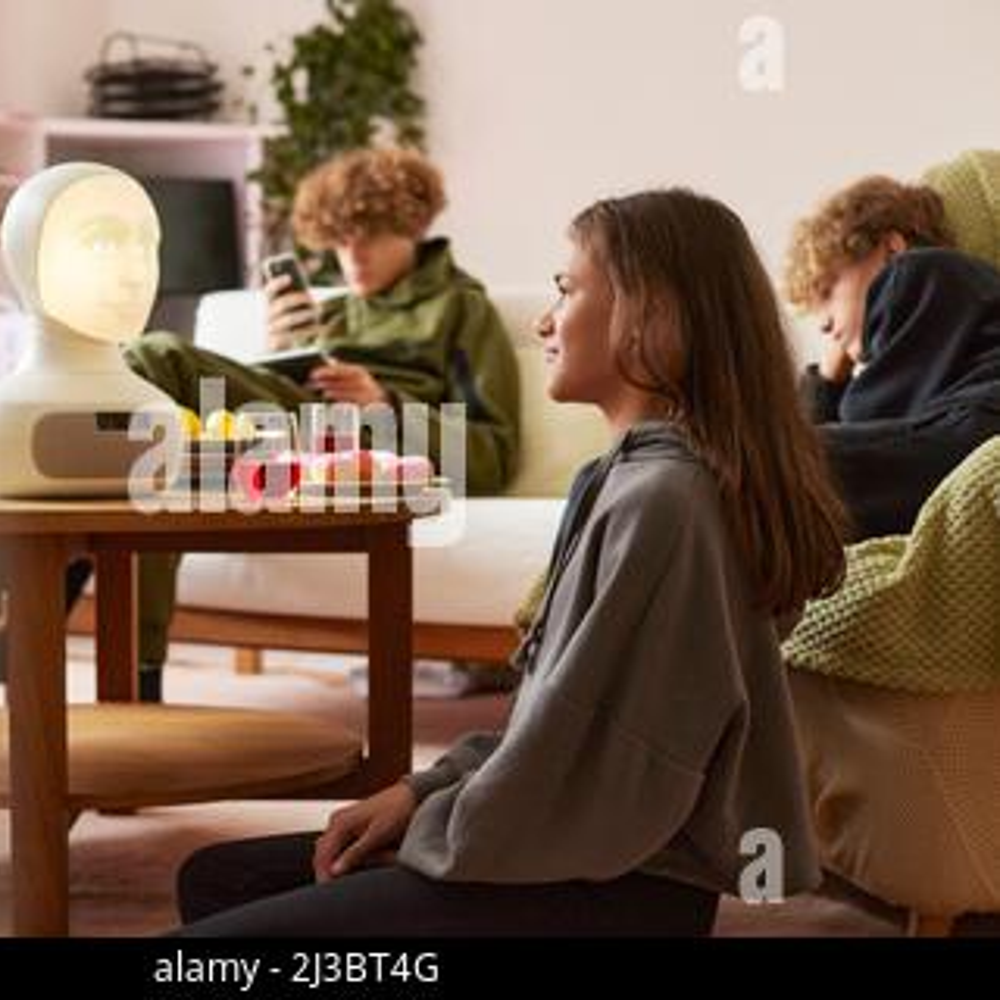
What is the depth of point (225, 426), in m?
2.21
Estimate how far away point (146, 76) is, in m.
5.41
